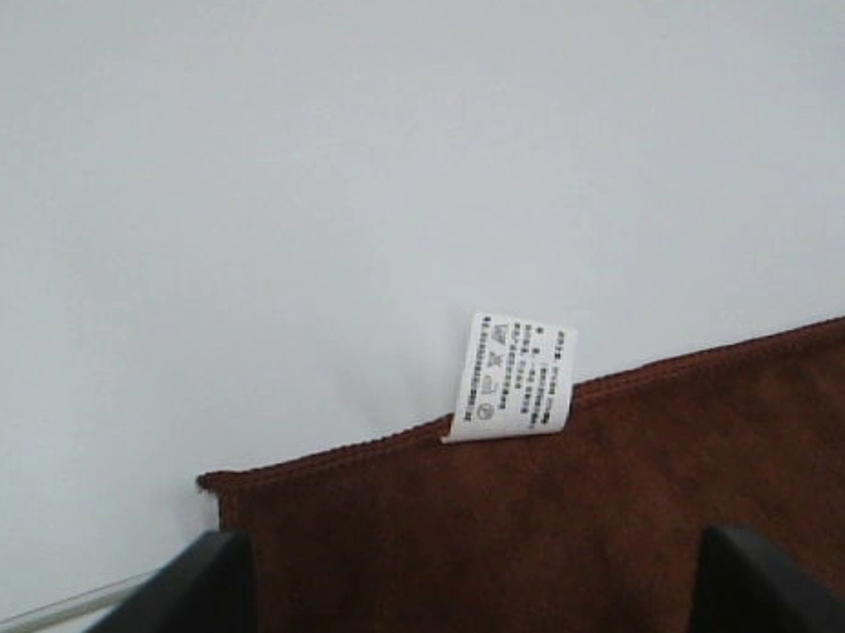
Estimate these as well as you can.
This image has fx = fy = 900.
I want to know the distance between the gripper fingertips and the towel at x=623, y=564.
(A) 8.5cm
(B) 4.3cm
A
